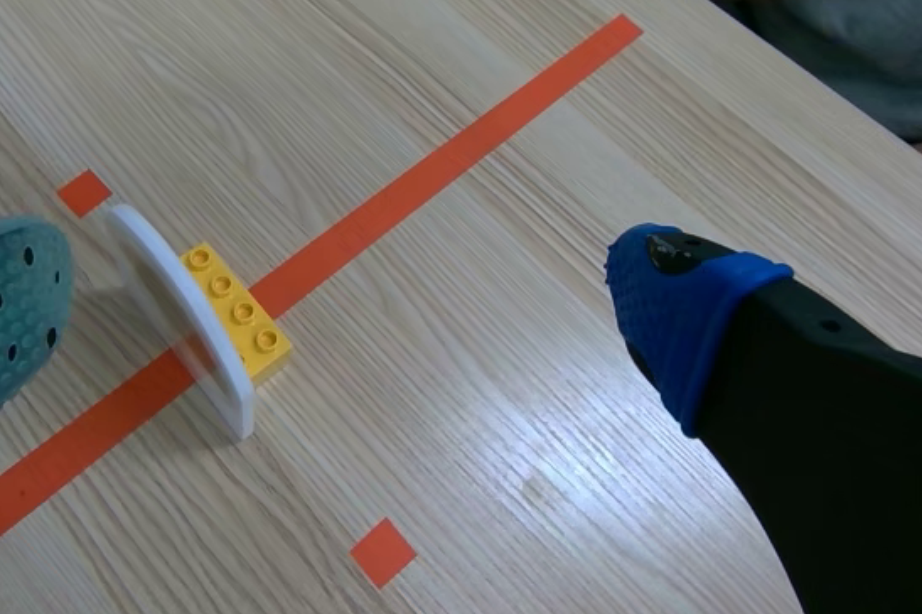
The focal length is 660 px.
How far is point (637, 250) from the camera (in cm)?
10.3
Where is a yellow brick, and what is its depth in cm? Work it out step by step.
Location: (262, 346)
Opposite edges: (201, 243), (275, 369)
Size in the image = √((275 - 201)² + (369 - 243)²) = 146 px
True size ≈ 6.5 cm
Depth = focal length · true size / size in the image = 660 · 6.5 / 146 = 29.4 cm
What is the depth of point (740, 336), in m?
0.084
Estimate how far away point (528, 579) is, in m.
0.268
